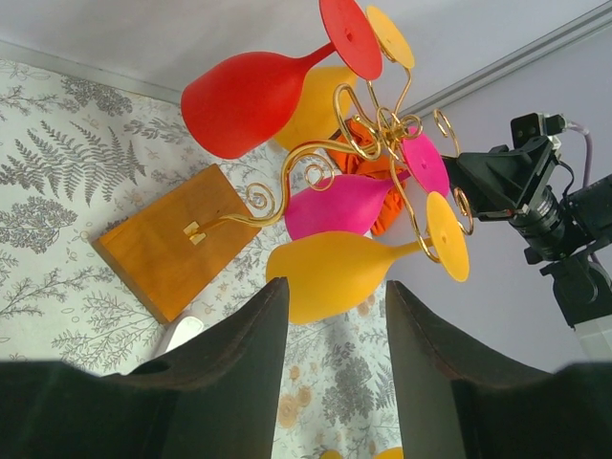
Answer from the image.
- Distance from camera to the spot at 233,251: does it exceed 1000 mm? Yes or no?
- No.
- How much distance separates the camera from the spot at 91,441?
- From where the picture was taken, the spot at 91,441 is about 40 mm away.
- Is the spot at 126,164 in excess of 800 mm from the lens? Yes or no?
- No.
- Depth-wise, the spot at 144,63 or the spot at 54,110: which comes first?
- Between the spot at 144,63 and the spot at 54,110, the lens is nearest to the spot at 54,110.
